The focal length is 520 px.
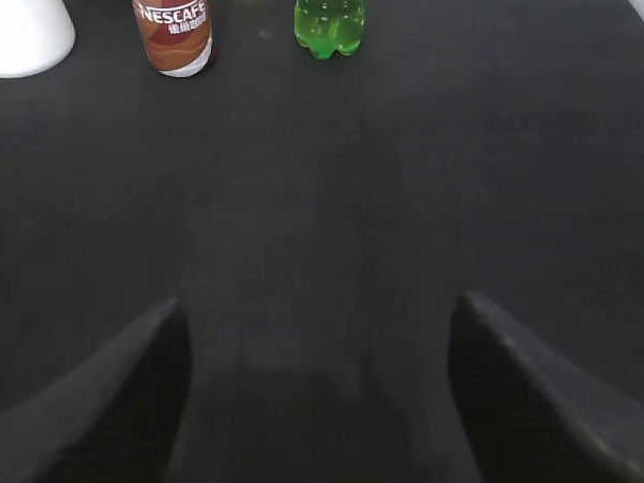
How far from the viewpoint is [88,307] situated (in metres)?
0.286

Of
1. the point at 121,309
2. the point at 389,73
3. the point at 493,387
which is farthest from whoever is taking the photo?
the point at 389,73

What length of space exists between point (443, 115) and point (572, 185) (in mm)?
98

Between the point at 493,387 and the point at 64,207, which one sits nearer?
the point at 493,387

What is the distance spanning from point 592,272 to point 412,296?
0.104 metres

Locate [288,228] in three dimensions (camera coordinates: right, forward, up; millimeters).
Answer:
(-20, 314, 8)

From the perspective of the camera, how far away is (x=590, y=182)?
331 millimetres

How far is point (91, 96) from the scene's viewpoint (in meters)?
0.380

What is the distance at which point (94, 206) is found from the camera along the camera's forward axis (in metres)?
0.324

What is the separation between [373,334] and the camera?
276mm

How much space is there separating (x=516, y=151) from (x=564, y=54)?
11.8 cm

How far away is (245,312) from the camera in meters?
0.284

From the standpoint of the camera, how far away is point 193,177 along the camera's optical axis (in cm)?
33.7

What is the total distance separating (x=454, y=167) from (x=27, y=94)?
31.1cm

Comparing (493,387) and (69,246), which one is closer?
(493,387)

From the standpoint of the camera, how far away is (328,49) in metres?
0.400

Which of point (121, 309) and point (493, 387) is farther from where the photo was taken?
point (121, 309)

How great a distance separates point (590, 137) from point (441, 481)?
249 mm

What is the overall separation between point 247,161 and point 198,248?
0.236ft

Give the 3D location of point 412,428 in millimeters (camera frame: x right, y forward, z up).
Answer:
(43, 251, -89)

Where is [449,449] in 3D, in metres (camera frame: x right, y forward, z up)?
(0.059, 0.245, -0.097)

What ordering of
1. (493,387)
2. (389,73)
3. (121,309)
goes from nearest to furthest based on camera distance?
(493,387) < (121,309) < (389,73)

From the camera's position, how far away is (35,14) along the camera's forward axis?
373 millimetres
